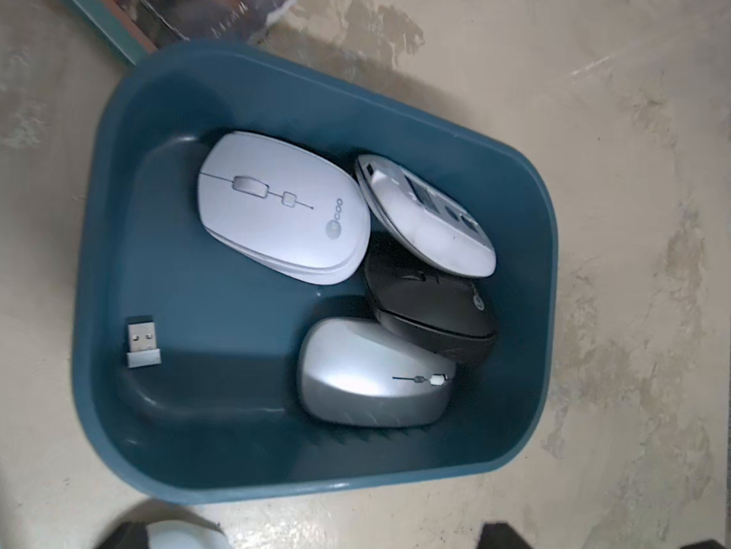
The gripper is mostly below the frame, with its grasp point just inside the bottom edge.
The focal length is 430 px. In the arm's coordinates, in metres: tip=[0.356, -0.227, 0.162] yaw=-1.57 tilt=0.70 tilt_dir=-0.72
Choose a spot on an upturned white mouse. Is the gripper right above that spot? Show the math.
Upturned white mouse: at (426, 218)
Going straight down, the gripper lands at: (185, 417)
Offset right in the image ≈ 0.110 m
Offset up in the image ≈ 0.094 m
Image right, in the arm's axes = (cos(yaw), sin(yaw)) = (cos(-1.57), sin(-1.57)) = (0.001, -1.000)
Image up, in the arm's axes = (-sin(yaw), cos(yaw)) = (1.000, 0.001)
Move = offset right × image right + offset up × image up = 0.110 × (0.001, -1.000) + 0.094 × (1.000, 0.001) = (0.094, -0.110) m
New position = tip + move = (0.356, -0.227) + (0.094, -0.110) = (0.450, -0.337) m
Length of the move = √(0.094² + (-0.110)²) = 0.145 m
Lined up (within 0.02 m)? 0.145 ≥ 0.02, so no
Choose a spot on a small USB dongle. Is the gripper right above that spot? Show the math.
Small USB dongle: at (143, 343)
Going straight down, the gripper lands at: (185, 417)
Offset right in the image ≈ -0.020 m
Offset up in the image ≈ 0.034 m
Image right, in the arm's axes = (cos(yaw), sin(yaw)) = (cos(-1.57), sin(-1.57)) = (0.001, -1.000)
Image up, in the arm's axes = (-sin(yaw), cos(yaw)) = (1.000, 0.001)
Move = offset right × image right + offset up × image up = -0.020 × (0.001, -1.000) + 0.034 × (1.000, 0.001) = (0.034, 0.020) m
New position = tip + move = (0.356, -0.227) + (0.034, 0.020) = (0.390, -0.207) m
Length of the move = √(0.034² + 0.020²) = 0.039 m
Lined up (within 0.02 m)? 0.039 ≥ 0.02, so no
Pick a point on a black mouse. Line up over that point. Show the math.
Black mouse: at (432, 317)
Going straight down, the gripper lands at: (185, 417)
Offset right in the image ≈ 0.121 m
Offset up in the image ≈ 0.046 m
Image right, in the arm's axes = (cos(yaw), sin(yaw)) = (cos(-1.57), sin(-1.57)) = (0.001, -1.000)
Image up, in the arm's axes = (-sin(yaw), cos(yaw)) = (1.000, 0.001)
Move = offset right × image right + offset up × image up = 0.121 × (0.001, -1.000) + 0.046 × (1.000, 0.001) = (0.046, -0.121) m
New position = tip + move = (0.356, -0.227) + (0.046, -0.121) = (0.402, -0.348) m
Length of the move = √(0.046² + (-0.121)²) = 0.129 m
Already lined up (within 0.02 m)? 0.129 ≥ 0.02, so no
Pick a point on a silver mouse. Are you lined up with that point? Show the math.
Silver mouse: at (372, 370)
Going straight down, the gripper lands at: (185, 417)
Offset right in the image ≈ 0.094 m
Offset up in the image ≈ 0.018 m
Image right, in the arm's axes = (cos(yaw), sin(yaw)) = (cos(-1.57), sin(-1.57)) = (0.001, -1.000)
Image up, in the arm's axes = (-sin(yaw), cos(yaw)) = (1.000, 0.001)
Move = offset right × image right + offset up × image up = 0.094 × (0.001, -1.000) + 0.018 × (1.000, 0.001) = (0.018, -0.094) m
New position = tip + move = (0.356, -0.227) + (0.018, -0.094) = (0.374, -0.321) m
Length of the move = √(0.018² + (-0.094)²) = 0.096 m
Lined up (within 0.02 m)? 0.096 ≥ 0.02, so no
